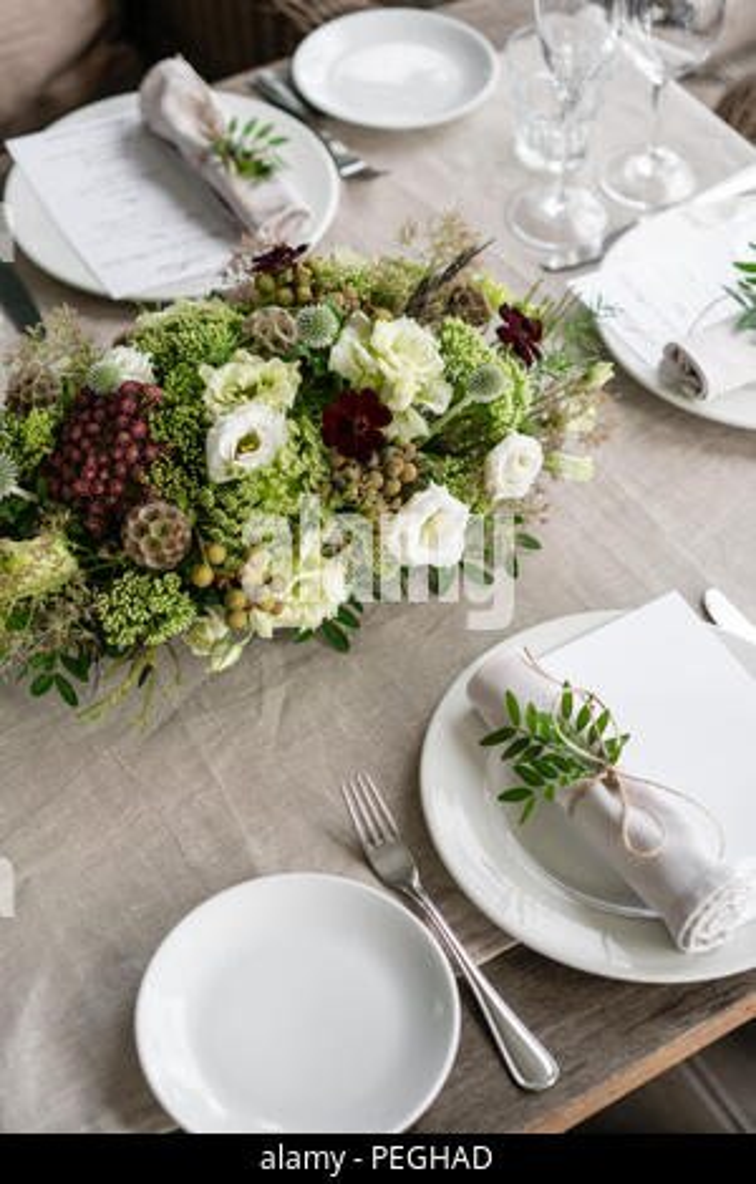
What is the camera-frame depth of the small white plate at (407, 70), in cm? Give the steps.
Edges: (290, 70), (498, 70)
True size across the view ≈ 26.7 cm
Size in the image = 498 - 290 = 208 px
Focal length ≈ 1110 px
Distance = focal length * true size / size in the image = 1110 * 26.7 / 208 = 142.5 cm
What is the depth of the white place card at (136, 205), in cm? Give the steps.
Edges: (72, 119), (195, 295)
True size across the view ≈ 24.7 cm
Size in the image = sqrt((195 - 72)^2 + (295 - 119)^2) = 215 px
Distance = focal length * true size / size in the image = 1110 * 24.7 / 215 = 127.5 cm
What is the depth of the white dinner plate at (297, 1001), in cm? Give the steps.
Edges: (133, 1011), (462, 1011)
True size across the view ≈ 21.7 cm
Size in the image = 462 - 133 = 329 px
Distance = focal length * true size / size in the image = 1110 * 21.7 / 329 = 73.2 cm
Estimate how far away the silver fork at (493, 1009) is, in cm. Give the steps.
Edges: (346, 781), (545, 1090)
True size across the view ≈ 26.1 cm
Size in the image = sqrt((545 - 346)^2 + (1090 - 781)^2) = 368 px
Distance = focal length * true size / size in the image = 1110 * 26.1 / 368 = 78.7 cm
